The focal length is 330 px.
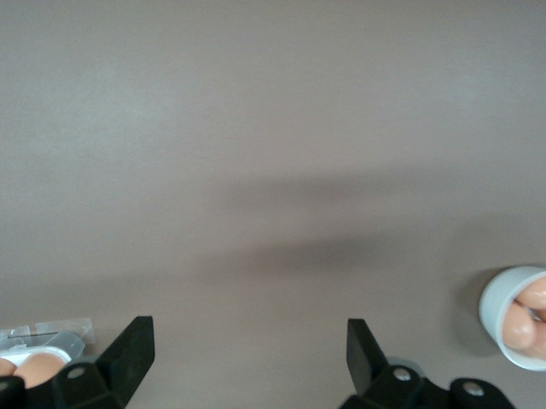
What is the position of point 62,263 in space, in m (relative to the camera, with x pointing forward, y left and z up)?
(0.341, 0.221, -0.060)

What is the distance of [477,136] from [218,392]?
0.416 m

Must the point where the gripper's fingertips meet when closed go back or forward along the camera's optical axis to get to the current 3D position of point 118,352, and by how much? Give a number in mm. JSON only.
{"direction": "back", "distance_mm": 45}

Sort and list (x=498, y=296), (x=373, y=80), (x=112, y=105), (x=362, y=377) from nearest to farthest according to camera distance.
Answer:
(x=362, y=377), (x=112, y=105), (x=373, y=80), (x=498, y=296)

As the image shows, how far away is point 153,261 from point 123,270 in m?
0.034

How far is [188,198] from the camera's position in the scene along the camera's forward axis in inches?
13.49

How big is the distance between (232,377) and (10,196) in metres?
0.306

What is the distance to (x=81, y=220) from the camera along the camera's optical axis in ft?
1.100

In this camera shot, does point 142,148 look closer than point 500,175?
Yes

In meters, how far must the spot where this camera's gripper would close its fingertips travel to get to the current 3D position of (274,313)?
0.221

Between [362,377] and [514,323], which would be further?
[514,323]

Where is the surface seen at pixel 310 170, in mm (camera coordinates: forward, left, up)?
(351, -38, 37)

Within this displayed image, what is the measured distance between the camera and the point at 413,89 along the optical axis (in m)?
0.347

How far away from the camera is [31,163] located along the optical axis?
0.321m

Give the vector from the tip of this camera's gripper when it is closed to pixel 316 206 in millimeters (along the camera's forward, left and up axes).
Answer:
(194, -56, 59)

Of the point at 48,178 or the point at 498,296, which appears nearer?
the point at 48,178

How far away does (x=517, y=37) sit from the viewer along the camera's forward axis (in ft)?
1.143

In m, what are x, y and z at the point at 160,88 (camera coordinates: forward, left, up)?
(0.321, 0.112, 0.115)

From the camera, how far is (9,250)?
0.333 metres

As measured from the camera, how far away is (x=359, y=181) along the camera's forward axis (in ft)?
1.174

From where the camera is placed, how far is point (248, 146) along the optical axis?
339 millimetres

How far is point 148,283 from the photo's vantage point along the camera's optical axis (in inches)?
13.94

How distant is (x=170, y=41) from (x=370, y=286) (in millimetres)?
335

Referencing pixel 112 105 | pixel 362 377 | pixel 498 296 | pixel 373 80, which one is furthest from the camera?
pixel 498 296

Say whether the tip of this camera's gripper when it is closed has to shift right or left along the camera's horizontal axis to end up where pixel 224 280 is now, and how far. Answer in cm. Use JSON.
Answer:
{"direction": "left", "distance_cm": 4.4}

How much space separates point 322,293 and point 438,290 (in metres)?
0.142

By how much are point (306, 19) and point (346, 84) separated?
0.075 m
